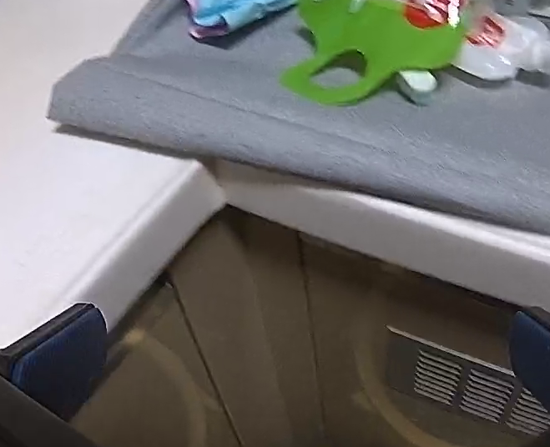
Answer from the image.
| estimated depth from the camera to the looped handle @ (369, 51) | 34.2 cm |
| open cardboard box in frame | Nope |
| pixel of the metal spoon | Metal spoon not found |
